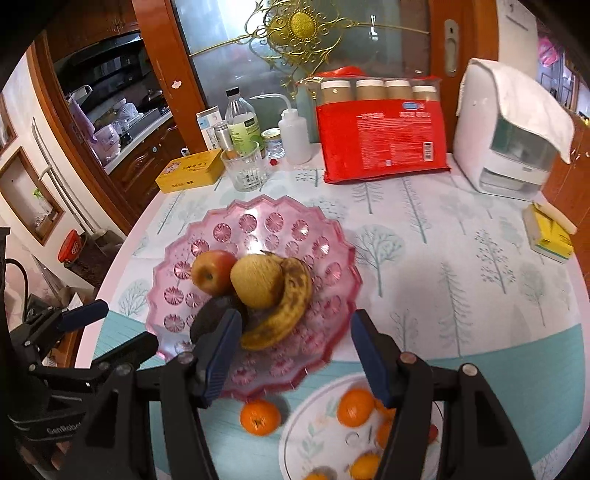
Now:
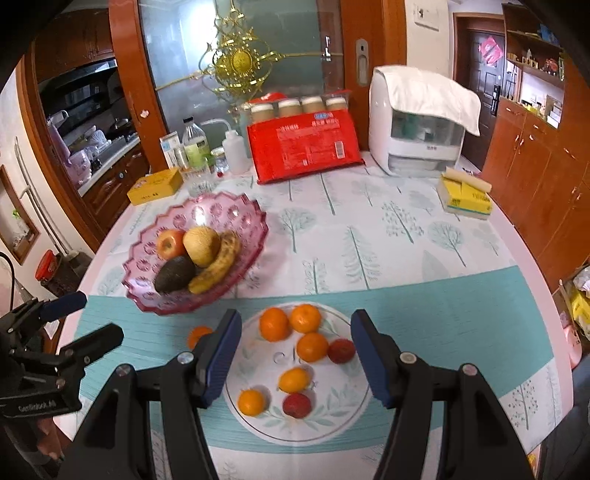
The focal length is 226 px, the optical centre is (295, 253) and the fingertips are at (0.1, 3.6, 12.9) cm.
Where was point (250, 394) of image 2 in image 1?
[316, 477]
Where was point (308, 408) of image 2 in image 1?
out of view
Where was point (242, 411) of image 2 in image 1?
out of view
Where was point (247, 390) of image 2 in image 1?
[311, 470]
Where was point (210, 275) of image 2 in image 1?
[270, 333]
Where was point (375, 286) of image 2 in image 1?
[466, 352]
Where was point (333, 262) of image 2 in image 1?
[425, 317]
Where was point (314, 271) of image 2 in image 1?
[404, 328]
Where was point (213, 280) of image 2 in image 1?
[275, 340]
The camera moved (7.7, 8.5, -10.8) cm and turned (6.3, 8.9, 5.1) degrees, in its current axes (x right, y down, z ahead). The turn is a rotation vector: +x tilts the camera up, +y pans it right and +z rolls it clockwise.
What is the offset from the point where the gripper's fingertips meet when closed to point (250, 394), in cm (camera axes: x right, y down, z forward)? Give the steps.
In image 1: (316, 477)
Lens distortion: too large to triangulate
Depth by eye ≈ 22.5 cm
Right of the camera ≈ -5.4 cm
Down from the camera ≈ 16.6 cm
From the fingertips = (right, down, depth) - fingertips = (-5.4, 16.6, 22.5) - (0.1, 3.6, 12.9) = (-5.5, 13.0, 9.6) cm
Would closing now pinch that exact spot? no
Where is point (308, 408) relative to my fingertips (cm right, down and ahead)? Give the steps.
In image 1: out of view, so can't triangulate
Depth by eye ≈ 21.5 cm
Right of the camera ≈ 1.4 cm
Down from the camera ≈ 17.8 cm
From the fingertips = (right, down, depth) - fingertips = (1.4, 17.8, 21.5) - (0.1, 3.6, 12.9) = (1.3, 14.2, 8.6) cm
Would closing now pinch that exact spot? no
